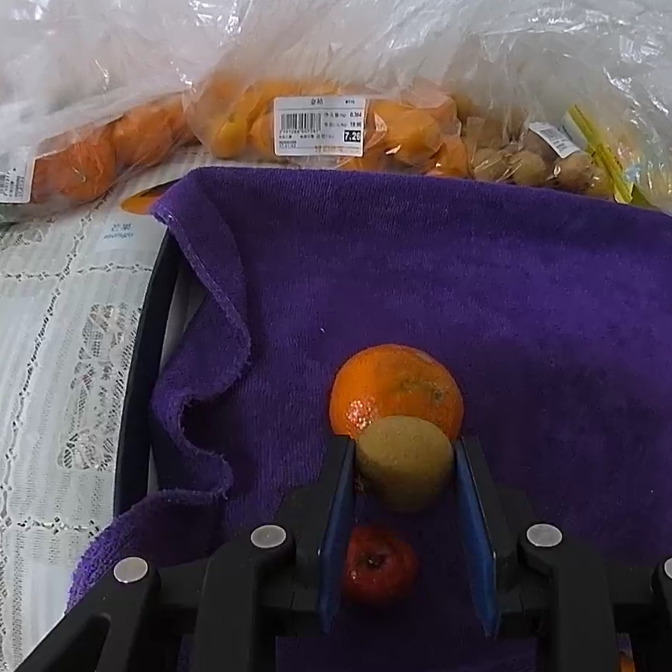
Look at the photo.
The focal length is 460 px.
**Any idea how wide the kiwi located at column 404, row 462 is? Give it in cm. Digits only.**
2.5

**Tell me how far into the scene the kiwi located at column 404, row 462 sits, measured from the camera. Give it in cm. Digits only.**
10.9

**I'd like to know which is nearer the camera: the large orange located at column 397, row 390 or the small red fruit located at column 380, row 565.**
small red fruit

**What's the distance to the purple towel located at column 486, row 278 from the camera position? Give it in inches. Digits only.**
8.8

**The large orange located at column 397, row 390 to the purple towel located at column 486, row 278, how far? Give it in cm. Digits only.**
11.0

